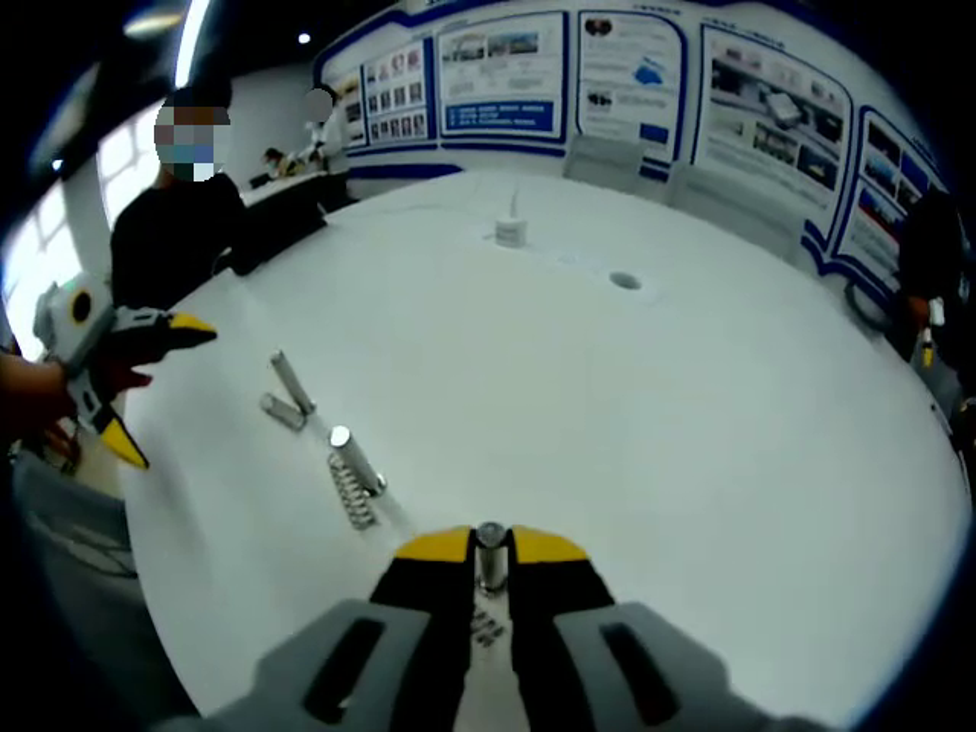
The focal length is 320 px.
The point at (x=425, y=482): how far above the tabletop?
0.0 centimetres
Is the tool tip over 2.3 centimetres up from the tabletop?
yes
